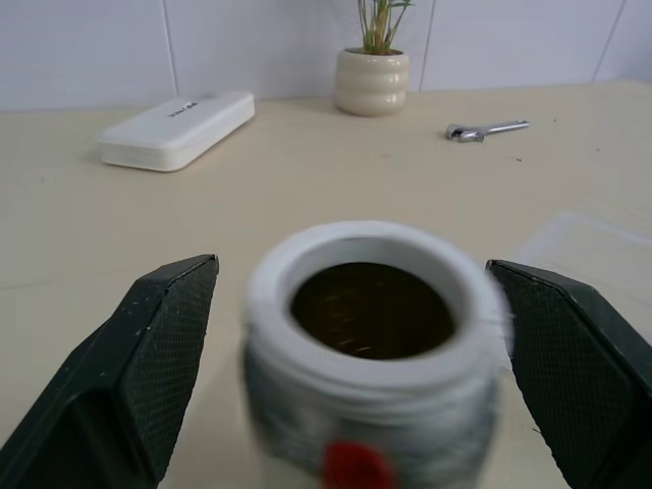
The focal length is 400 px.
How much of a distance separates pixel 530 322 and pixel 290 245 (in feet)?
0.162

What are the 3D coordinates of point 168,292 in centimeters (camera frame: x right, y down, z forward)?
(-2.9, 0.9, 7.1)

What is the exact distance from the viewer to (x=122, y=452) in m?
0.061

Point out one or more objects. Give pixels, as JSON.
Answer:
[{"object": "open-mouthed jar", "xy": [372, 350]}]

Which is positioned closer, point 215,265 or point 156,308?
point 156,308

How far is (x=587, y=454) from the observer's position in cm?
6.5

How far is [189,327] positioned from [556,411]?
0.070m

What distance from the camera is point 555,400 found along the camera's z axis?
0.072 meters

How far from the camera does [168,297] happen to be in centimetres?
7.1

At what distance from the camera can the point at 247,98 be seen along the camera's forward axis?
1.748 ft

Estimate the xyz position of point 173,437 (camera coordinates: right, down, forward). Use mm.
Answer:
(-28, 35, 72)

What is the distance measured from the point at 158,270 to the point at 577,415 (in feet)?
0.263

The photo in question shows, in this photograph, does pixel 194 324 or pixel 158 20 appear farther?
pixel 158 20

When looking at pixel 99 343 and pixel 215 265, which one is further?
pixel 215 265

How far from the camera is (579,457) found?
0.218 feet

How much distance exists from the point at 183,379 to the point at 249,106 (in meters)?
0.511

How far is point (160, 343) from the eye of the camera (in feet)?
0.219

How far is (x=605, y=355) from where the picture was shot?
0.061m
